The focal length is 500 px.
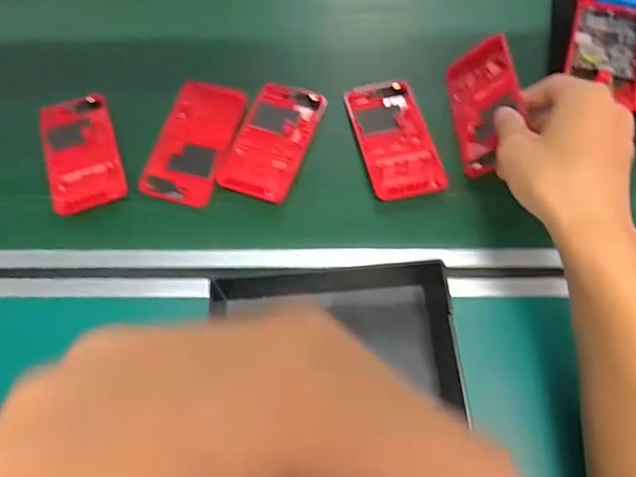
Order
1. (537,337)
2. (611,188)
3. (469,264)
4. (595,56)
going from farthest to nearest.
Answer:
(595,56) > (469,264) > (537,337) > (611,188)

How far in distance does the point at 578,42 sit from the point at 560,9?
0.207 ft

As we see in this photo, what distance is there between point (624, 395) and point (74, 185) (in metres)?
0.43

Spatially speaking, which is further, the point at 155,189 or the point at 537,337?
the point at 155,189

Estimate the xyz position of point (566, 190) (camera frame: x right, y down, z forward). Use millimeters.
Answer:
(152, -29, 315)

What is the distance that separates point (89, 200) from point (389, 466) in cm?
32.2

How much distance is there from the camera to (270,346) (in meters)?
0.38

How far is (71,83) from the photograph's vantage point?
30.16 inches

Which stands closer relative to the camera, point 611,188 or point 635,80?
point 611,188

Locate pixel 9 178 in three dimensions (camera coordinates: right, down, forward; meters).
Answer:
(-0.456, -0.089, 0.718)

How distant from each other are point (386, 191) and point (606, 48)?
0.25m

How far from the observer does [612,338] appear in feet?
0.99

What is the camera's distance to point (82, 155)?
440 mm

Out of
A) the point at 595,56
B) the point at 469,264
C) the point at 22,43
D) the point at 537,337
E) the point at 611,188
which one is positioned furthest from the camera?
the point at 22,43

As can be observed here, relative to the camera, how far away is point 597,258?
305 mm

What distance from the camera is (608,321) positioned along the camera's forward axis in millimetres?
303

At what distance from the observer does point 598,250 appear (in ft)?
1.00

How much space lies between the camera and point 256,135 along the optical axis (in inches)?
17.58

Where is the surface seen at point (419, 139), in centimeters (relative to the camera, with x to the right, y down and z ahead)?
(8.9, -8.7, 44.7)

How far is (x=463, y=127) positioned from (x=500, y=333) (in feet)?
0.60

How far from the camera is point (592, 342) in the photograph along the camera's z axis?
0.31m

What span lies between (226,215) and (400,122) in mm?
348
